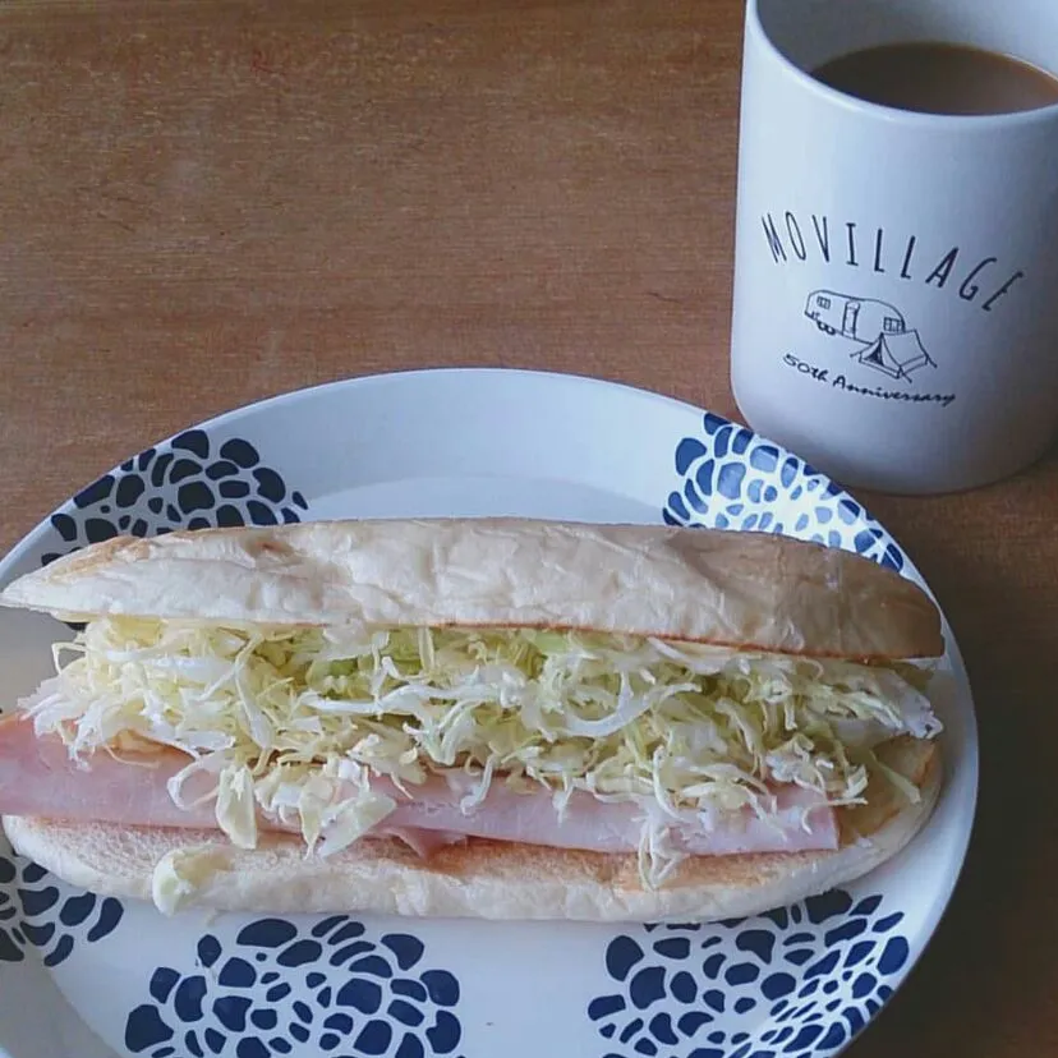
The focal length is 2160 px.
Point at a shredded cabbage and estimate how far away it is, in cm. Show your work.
Pixel: (470, 721)
Edges: (23, 702), (930, 734)
Apparent size = sqrt((930 - 23)^2 + (734 - 702)^2) = 908 px
Real size: about 17.7 cm
Distance = focal length * real size / apparent size = 2160 * 17.7 / 908 = 42.1 cm
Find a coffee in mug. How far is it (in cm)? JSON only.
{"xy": [943, 78], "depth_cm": 44.0}
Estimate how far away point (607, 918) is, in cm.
41.3
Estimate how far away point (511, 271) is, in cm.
53.1
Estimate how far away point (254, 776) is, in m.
0.425
